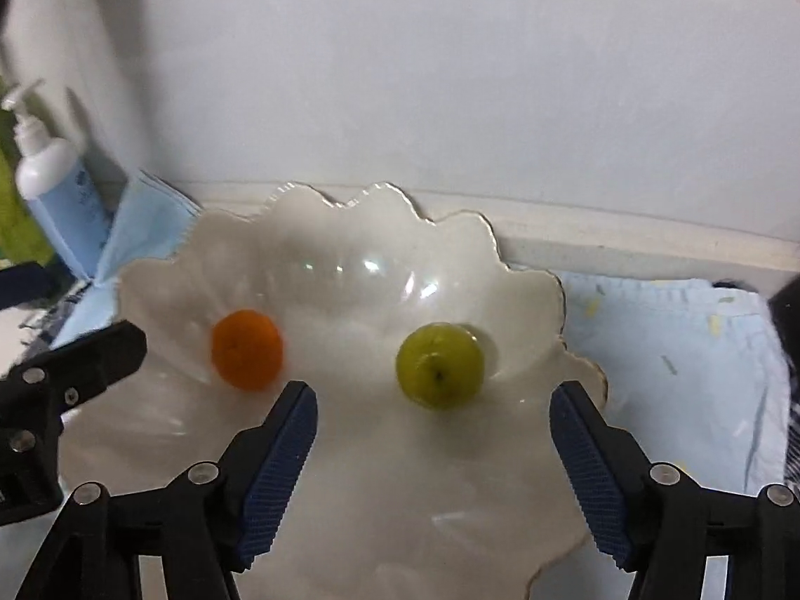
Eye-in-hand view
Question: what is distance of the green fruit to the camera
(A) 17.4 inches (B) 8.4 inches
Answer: B

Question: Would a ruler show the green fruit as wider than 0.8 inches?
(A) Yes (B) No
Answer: A

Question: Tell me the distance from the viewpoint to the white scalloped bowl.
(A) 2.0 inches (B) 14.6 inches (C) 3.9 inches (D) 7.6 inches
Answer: D

